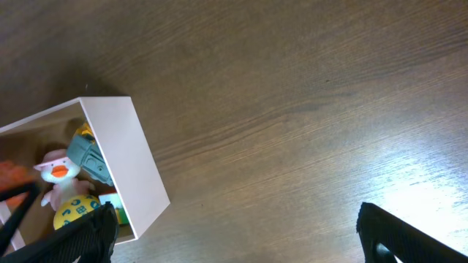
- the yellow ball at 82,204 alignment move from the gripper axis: left 8.4 inches and down 6.4 inches
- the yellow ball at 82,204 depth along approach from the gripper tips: 7.4 inches
